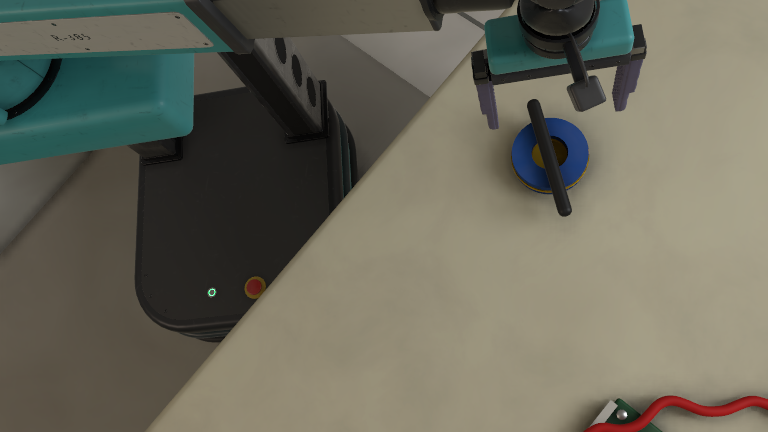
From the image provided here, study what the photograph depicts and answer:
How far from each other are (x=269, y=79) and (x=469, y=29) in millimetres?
742

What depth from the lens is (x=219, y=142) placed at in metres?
1.66

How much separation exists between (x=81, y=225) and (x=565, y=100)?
57.98 inches

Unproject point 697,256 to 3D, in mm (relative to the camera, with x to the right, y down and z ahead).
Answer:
(396, 51, 914)

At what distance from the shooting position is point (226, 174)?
5.345 ft

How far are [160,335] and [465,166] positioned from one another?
114.0 cm

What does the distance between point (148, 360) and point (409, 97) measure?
3.109 ft

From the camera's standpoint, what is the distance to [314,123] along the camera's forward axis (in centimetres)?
155.2

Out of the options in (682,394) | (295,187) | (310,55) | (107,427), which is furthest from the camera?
(310,55)

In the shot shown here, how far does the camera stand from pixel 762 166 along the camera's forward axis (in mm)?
929

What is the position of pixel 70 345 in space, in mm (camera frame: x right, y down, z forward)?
(-819, 338, 1892)

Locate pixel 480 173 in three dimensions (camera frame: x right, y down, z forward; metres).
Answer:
(0.134, -0.059, 1.007)

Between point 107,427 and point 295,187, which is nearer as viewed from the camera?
point 295,187

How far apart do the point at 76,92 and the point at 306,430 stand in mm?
518

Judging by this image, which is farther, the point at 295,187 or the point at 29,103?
the point at 295,187

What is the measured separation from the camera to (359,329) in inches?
38.56

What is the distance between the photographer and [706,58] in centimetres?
98.5

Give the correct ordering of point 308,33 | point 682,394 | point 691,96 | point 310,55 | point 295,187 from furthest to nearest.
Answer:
point 310,55 > point 295,187 > point 691,96 > point 682,394 > point 308,33

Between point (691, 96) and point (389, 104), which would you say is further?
point (389, 104)

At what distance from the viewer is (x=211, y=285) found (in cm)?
155.9

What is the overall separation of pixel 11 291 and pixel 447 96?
4.900 feet

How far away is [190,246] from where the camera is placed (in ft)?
5.24

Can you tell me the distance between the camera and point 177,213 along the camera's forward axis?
5.338ft
